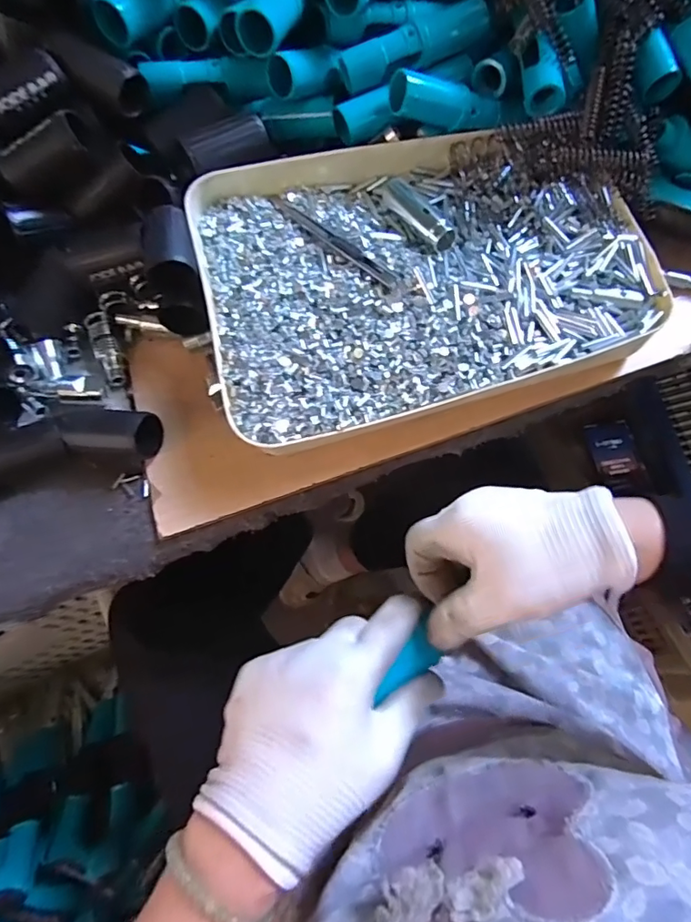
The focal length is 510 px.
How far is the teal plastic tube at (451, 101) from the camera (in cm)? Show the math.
Edge pixels: (388, 88), (501, 121)
True span ~ 9.1 cm
Apparent span = sqrt((501 - 388)**2 + (121 - 88)**2) = 118 px
Depth = focal length * true span / apparent span = 510 * 9.1 / 118 = 39.3 cm
